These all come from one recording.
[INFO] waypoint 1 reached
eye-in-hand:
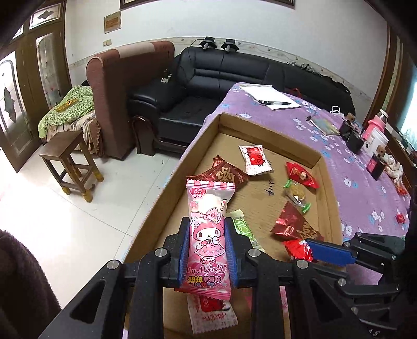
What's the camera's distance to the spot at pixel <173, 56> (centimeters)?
128.4
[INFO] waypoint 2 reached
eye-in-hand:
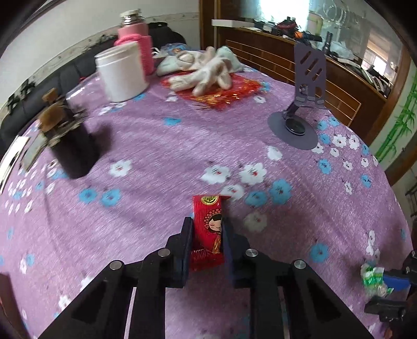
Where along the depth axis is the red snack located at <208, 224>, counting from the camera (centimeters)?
11.6
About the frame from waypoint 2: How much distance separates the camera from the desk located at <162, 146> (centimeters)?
17.3
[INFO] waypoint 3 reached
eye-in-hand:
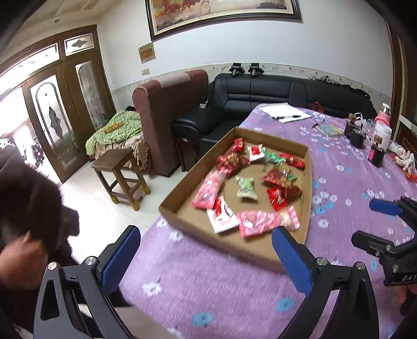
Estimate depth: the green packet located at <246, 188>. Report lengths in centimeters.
26.1
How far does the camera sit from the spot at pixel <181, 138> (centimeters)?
140.2
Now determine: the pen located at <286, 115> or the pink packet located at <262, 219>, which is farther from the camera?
pen
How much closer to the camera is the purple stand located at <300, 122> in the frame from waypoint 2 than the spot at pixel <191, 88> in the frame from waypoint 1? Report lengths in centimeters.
106.0
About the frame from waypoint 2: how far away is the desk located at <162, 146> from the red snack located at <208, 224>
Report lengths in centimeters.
10.5
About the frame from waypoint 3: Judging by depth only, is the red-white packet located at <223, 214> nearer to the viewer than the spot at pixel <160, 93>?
yes
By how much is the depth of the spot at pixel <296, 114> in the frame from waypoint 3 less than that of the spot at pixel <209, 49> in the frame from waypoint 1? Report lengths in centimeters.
54.5
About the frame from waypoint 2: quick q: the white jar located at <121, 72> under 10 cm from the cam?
no
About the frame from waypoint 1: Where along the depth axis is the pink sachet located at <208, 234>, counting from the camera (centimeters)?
10.5
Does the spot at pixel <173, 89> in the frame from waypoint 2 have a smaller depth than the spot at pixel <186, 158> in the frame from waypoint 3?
yes
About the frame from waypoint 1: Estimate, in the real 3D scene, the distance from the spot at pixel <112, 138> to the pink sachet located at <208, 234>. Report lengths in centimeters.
128.2
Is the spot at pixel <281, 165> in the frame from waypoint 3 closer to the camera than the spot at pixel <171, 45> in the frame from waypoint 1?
yes
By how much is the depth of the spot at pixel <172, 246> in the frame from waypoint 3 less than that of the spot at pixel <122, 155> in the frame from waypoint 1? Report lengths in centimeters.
103.1
